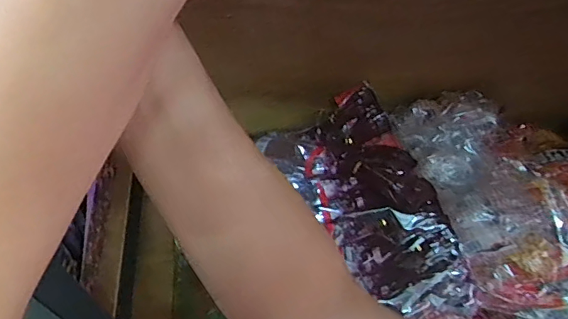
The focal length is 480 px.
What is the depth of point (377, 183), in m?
0.628
